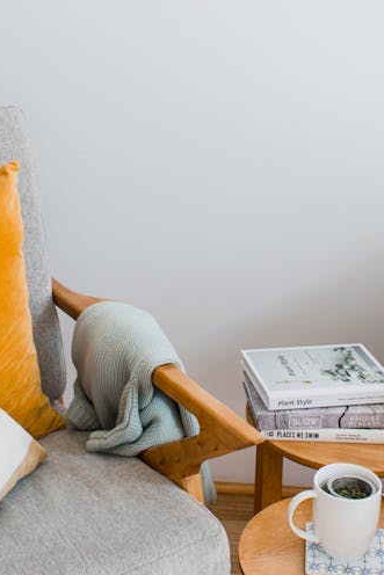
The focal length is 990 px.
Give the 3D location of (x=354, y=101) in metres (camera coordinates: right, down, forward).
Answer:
(0.31, -0.35, 1.87)

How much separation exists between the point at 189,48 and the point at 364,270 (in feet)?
1.83

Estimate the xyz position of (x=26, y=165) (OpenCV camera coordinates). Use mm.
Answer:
(-276, -203, 1634)

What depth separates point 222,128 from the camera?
1.89 metres

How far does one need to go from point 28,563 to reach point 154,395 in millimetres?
299

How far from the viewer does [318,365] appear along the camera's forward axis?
165 centimetres

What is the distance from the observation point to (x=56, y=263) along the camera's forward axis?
2.01 metres

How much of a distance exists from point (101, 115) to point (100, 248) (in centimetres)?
27

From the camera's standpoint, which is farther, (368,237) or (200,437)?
(368,237)

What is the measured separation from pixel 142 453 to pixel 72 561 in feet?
0.85

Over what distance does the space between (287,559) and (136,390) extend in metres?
0.30

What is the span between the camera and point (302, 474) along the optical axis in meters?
2.13

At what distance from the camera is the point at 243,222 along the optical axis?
196 cm

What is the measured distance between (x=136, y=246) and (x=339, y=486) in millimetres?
785

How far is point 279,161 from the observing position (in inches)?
75.4

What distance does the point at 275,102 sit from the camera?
1.87 m

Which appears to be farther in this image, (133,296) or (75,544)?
(133,296)

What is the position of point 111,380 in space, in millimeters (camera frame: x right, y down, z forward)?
(-116, 134, 1456)

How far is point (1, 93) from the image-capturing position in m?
1.89

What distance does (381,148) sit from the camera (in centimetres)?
190

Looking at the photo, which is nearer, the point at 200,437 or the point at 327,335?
the point at 200,437
